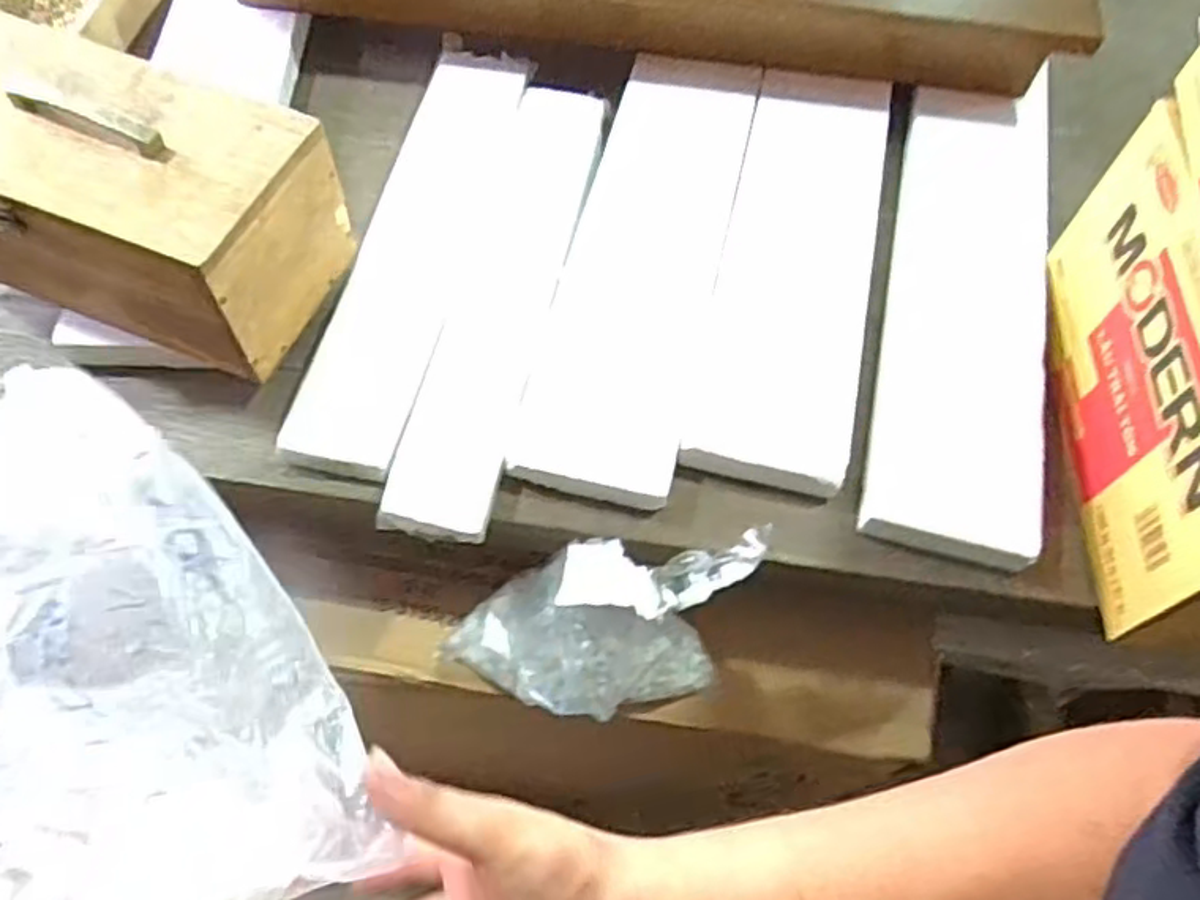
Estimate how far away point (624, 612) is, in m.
0.747
